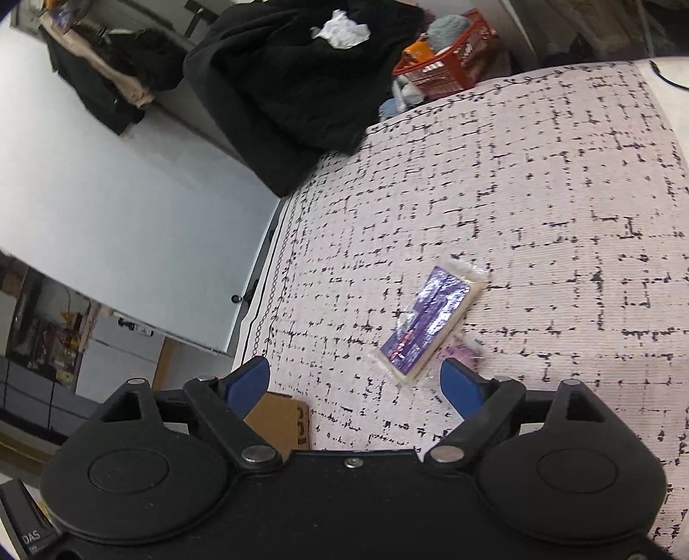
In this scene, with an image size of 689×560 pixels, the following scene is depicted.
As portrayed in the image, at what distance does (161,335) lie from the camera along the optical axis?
87.06 inches

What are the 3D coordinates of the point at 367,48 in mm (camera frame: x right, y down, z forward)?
(25, -438, 482)

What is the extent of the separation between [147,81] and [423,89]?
1061mm

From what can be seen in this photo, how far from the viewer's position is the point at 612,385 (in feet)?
0.55

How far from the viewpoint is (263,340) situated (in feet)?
1.68

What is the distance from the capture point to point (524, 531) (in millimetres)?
33

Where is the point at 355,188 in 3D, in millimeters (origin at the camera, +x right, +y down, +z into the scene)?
(2, -146, 477)

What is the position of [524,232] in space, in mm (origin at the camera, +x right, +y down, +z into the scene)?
(158, -47, 265)

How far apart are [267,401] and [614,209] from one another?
0.41m

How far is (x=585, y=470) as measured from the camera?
42 millimetres

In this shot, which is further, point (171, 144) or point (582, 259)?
point (171, 144)

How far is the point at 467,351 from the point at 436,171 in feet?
0.78

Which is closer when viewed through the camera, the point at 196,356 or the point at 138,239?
the point at 138,239

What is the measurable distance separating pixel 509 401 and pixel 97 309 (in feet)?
8.75

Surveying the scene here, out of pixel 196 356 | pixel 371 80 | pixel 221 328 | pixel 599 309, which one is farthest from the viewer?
pixel 196 356

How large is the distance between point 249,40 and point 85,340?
94.52 inches

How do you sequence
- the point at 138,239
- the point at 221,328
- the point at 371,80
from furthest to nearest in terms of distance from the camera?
the point at 221,328 > the point at 138,239 > the point at 371,80

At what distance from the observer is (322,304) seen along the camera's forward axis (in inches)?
17.30

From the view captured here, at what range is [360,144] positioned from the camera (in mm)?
509

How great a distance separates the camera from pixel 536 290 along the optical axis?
23.7cm

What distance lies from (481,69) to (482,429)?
1.737ft

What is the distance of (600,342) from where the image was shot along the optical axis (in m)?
0.18
